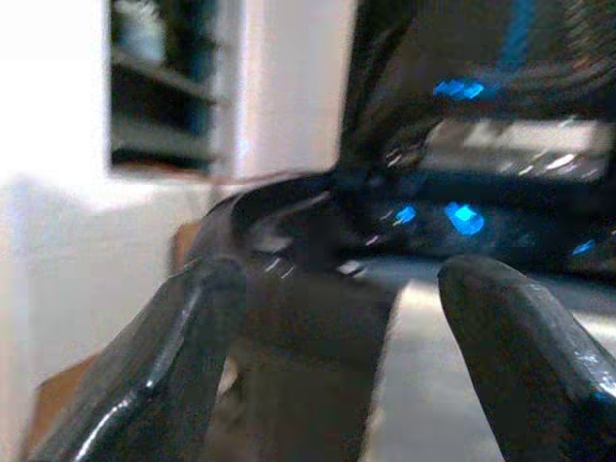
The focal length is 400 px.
need distance point x=208, y=314 to point x=373, y=145
Measure in cm. Number only.

57.2

Point x=373, y=145: more than 30 centimetres from the lens or not? Answer yes or no.

Yes

How far off is point x=528, y=408 from whoever took this picture, in cm? Number only.

6.7

Depth check: which is nearer the camera, point x=208, y=314 or point x=550, y=105?

point x=208, y=314

What is the Euclidean distance between point x=27, y=183 and point x=356, y=149, in cm? Number only.

48.6

